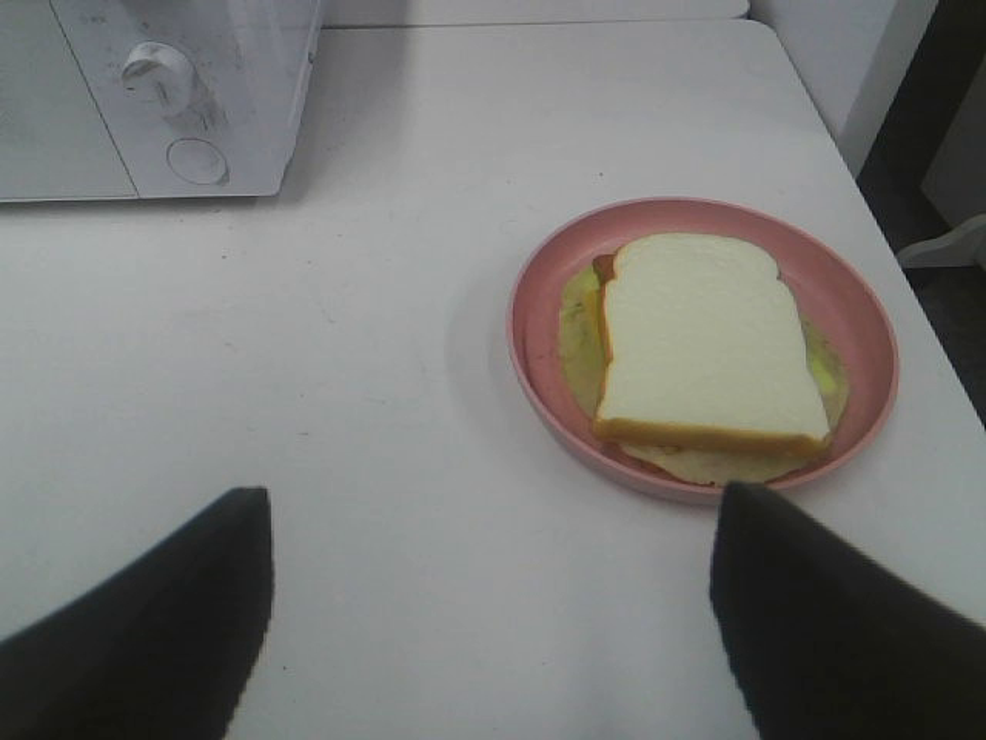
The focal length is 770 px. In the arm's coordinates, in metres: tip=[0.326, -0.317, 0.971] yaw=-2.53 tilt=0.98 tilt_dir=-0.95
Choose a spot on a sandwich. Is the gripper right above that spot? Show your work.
Sandwich: at (709, 349)
Going straight down, the gripper lands: below the picture
Offset right in the picture: about 0.113 m
Offset up in the picture: about 0.173 m
Picture right, in the arm's axes = (cos(yaw), sin(yaw)) = (cos(-2.53), sin(-2.53)) = (-0.819, -0.574)
Picture up, in the arm's axes = (-sin(yaw), cos(yaw)) = (0.574, -0.819)
Move = offset right * picture right + offset up * picture up = 0.113 * (-0.819, -0.574) + 0.173 * (0.574, -0.819) = (0.007, -0.207) m
New position = tip + move = (0.326, -0.317) + (0.007, -0.207) = (0.333, -0.524) m
Length of the move = sqrt(0.007^2 + (-0.207)^2) = 0.207 m
Lined up (within 0.02 m)? 0.207 >= 0.02, so no
